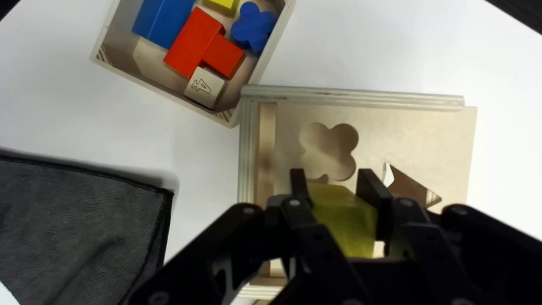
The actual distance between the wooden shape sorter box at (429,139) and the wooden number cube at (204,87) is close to 0.199 meters.
